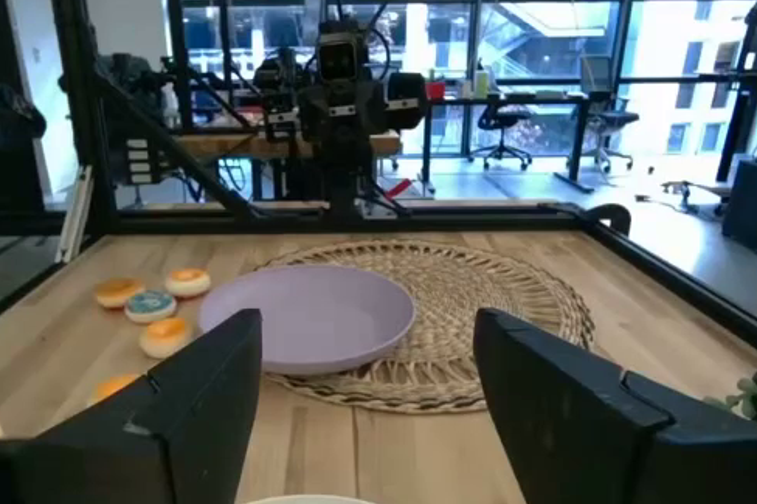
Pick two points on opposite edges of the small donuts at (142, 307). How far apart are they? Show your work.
Real span ≈ 5.1 cm
Edge pixels: (124, 307), (176, 307)
Span in pixels = 176 - 124 = 52 px
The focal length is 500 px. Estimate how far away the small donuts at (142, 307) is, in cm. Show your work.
Distance = focal length · real span / span in pixels = 500 · 5.1 / 52 = 49.0 cm
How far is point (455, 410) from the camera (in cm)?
37.0
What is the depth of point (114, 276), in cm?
61.9
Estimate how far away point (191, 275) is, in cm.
56.8
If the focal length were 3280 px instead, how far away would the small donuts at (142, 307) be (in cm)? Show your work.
Distance = focal length · real span / span in pixels = 3280 · 5.1 / 52 = 321.7 cm
